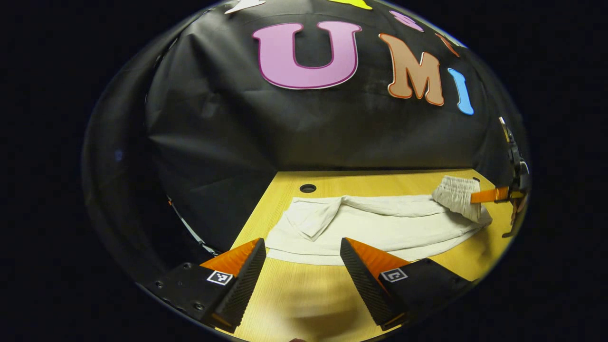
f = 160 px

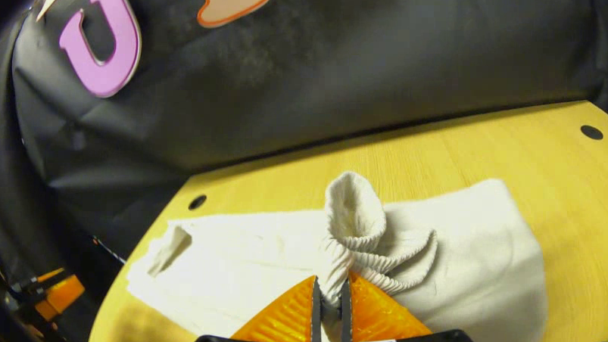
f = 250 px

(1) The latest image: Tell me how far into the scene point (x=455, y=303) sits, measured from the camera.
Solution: 100 mm
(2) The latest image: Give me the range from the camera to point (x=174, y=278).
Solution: 201 mm
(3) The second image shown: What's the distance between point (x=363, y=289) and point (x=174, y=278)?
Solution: 201 mm
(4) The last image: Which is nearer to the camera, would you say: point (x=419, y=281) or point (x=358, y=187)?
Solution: point (x=419, y=281)
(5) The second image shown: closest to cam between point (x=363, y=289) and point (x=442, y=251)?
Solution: point (x=363, y=289)
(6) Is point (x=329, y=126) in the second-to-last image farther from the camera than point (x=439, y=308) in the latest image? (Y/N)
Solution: Y
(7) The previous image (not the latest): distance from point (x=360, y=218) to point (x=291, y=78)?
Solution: 446 mm
